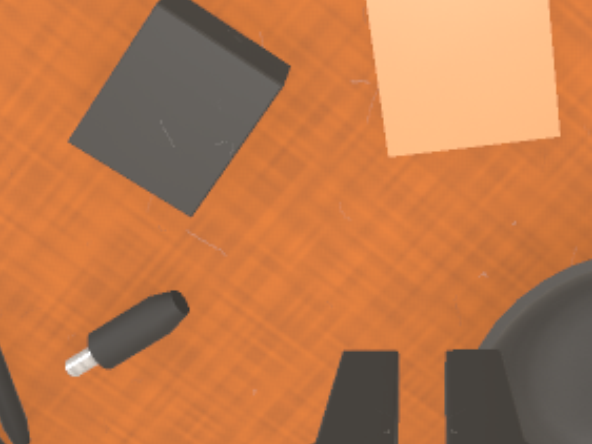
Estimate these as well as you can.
Find the real distance, not the image one, between the block located at (180, 102) and the tile located at (464, 59).
about 7.2 centimetres
Checking: how far is pixel (199, 228) from my camera right now?
about 30.9 centimetres
Along the viewing direction, how far away is the tile located at (464, 59)?
about 28.1 centimetres
Find out if pixel (239, 388) is farther than 22 centimetres from the camera
True or false?
true
Depth reading at pixel (190, 81)?
about 27.3 centimetres
How much distance lies between pixel (199, 228) and pixel (563, 99), point to point?
about 10.4 centimetres
What is the direct line distance between pixel (159, 148) and pixel (190, 81)?
about 2.0 centimetres
